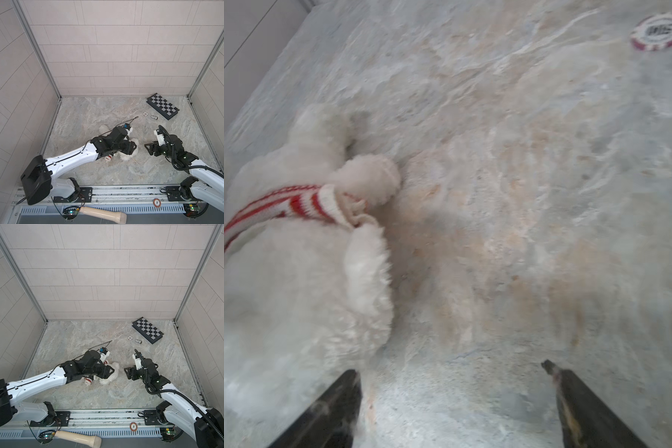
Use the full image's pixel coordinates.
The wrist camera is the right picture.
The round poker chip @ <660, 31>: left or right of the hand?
The round poker chip @ <660, 31>? right.
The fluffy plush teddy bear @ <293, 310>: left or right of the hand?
The fluffy plush teddy bear @ <293, 310>? left.
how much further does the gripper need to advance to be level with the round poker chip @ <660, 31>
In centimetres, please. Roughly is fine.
About 21 centimetres.
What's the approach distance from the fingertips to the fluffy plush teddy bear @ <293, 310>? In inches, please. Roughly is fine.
2 inches or so.
